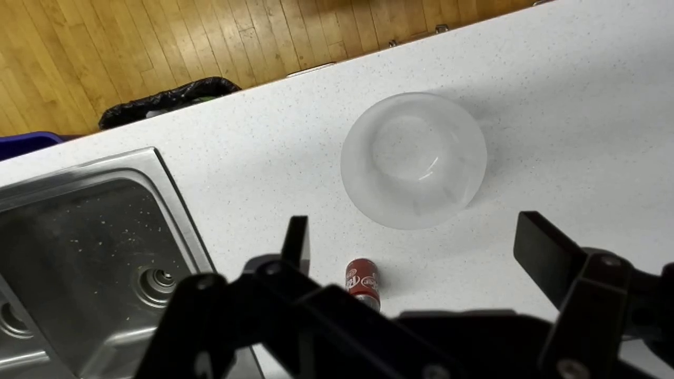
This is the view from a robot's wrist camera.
In this picture, how far from the camera is the spot at pixel (619, 163) (centimetres)?

60.7cm.

Taking 100cm as the threshold, is the spot at pixel (466, 91) beyond it from the camera?

No.

What's the distance from my viewpoint to the spot at pixel (626, 170) (centimetres)?

61.1cm.

